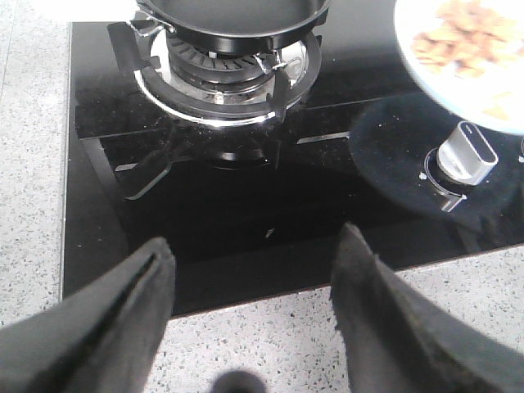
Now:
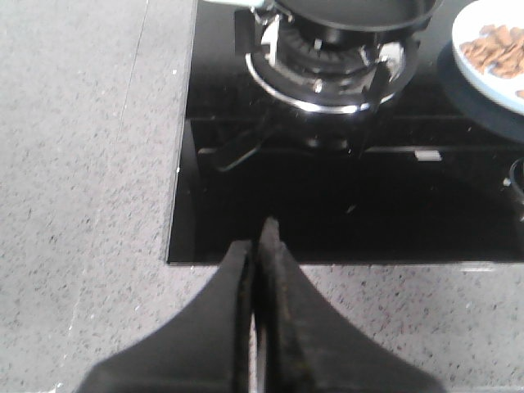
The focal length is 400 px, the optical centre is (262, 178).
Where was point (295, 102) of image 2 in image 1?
[196, 120]
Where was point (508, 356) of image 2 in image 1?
hidden
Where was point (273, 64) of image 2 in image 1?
[167, 77]
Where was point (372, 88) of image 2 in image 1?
[275, 96]
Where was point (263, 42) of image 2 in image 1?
[152, 54]
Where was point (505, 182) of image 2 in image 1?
[421, 177]
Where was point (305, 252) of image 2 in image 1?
[228, 290]
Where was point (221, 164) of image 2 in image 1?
[118, 203]
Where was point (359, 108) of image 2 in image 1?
[266, 117]
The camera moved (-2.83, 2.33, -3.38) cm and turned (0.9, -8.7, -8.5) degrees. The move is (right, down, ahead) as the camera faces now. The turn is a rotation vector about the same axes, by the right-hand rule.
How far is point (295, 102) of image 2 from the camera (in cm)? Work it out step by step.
In image 1: (196, 120)
Lens distortion: small
With the camera's turn undone = (196, 120) rotated by (-0.9, 8.7, 8.5) degrees = (266, 123)
Shift in x = 266 - 295 = -29 px
Pixels from centre = 266 - 262 = 4 px
Depth = (focal length * move right - pixels from centre * move ahead) / shift = (400 * (-2.83) - 4 * (-3.38)) / (-29) = (-1132 - (-13.52)) / (-29) = -1118.48 / (-29) = 38.6 cm
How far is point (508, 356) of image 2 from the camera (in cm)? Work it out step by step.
In image 1: hidden, so can't triangulate
Depth by eye: about 27.4 cm
